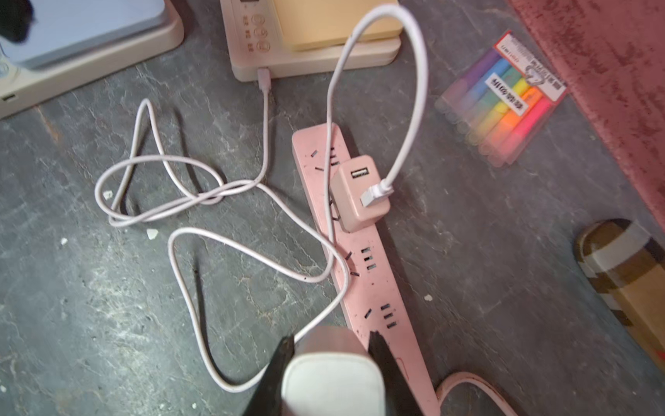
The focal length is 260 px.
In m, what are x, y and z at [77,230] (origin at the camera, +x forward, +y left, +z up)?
(0.199, 0.203, -0.016)

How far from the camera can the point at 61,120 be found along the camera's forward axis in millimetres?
216

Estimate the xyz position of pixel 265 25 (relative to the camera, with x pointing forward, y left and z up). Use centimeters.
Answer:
(25.0, 6.5, 16.5)

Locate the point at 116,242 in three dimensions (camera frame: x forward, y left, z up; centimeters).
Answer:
(20.3, 17.3, -2.6)

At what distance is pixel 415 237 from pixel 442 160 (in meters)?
0.08

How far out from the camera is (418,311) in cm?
23.2

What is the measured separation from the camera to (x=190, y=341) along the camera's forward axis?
0.643 ft

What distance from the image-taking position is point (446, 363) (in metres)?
0.23

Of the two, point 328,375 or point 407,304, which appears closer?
point 328,375

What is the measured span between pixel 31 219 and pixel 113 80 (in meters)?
0.13

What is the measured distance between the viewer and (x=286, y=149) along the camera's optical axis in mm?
246

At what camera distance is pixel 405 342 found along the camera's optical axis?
7.74 inches

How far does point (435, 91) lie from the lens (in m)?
0.29

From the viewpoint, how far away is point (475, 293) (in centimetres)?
24.5

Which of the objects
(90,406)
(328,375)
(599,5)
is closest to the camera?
(328,375)

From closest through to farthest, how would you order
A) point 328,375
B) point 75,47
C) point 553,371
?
1. point 328,375
2. point 75,47
3. point 553,371

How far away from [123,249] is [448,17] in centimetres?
41.3

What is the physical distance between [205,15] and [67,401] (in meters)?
0.33

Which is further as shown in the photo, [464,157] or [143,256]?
[464,157]

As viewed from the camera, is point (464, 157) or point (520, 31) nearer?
point (464, 157)

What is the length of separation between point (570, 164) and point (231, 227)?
1.200 ft

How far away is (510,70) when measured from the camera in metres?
0.29

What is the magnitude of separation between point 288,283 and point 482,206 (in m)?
0.20
